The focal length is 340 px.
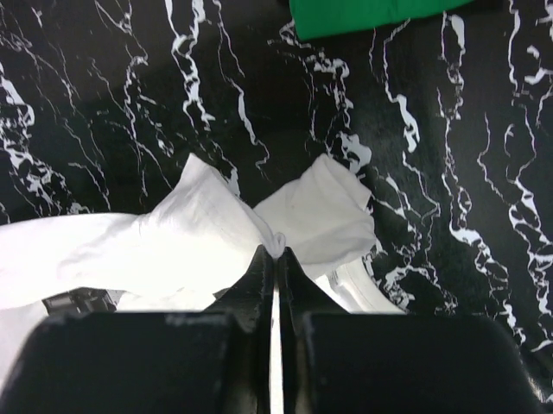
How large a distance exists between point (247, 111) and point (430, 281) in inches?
10.19

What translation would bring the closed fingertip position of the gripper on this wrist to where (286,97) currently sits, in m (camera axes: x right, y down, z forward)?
(0.008, -0.125, 0.168)

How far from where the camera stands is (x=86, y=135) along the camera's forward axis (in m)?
0.355

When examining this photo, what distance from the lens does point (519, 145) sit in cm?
30.4

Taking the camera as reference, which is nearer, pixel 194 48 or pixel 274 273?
pixel 274 273

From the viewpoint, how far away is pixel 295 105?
318 mm

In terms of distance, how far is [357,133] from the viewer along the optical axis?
0.319 m

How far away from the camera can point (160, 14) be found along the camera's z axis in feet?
1.010

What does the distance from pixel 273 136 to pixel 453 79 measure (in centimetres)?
16.8

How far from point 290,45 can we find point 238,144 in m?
0.103

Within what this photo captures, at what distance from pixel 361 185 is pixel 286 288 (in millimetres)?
249

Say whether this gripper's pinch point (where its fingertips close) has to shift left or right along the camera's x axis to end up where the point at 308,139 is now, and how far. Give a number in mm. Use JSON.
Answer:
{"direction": "right", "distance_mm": 30}

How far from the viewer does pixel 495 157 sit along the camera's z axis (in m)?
0.310

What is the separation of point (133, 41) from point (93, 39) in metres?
0.041

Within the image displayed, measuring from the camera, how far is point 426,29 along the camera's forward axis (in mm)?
285

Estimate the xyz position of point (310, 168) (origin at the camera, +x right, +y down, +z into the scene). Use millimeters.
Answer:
(30, -41, 334)

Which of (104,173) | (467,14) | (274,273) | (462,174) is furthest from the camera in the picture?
(104,173)

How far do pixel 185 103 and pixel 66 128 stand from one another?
137 millimetres

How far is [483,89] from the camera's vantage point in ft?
0.963

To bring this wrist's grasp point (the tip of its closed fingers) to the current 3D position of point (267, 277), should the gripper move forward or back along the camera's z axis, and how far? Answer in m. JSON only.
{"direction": "back", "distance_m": 0.042}

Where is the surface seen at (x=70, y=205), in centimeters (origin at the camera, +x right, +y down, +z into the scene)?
(-24.0, -0.6, 38.5)

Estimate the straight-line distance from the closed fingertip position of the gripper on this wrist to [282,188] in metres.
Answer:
0.200

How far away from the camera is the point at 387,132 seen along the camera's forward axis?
31.5cm

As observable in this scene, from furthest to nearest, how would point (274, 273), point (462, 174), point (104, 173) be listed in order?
point (104, 173), point (462, 174), point (274, 273)

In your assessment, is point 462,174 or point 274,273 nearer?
point 274,273

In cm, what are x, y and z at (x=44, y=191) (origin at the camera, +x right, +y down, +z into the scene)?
(-26.9, -2.2, 38.3)

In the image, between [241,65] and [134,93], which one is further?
[134,93]
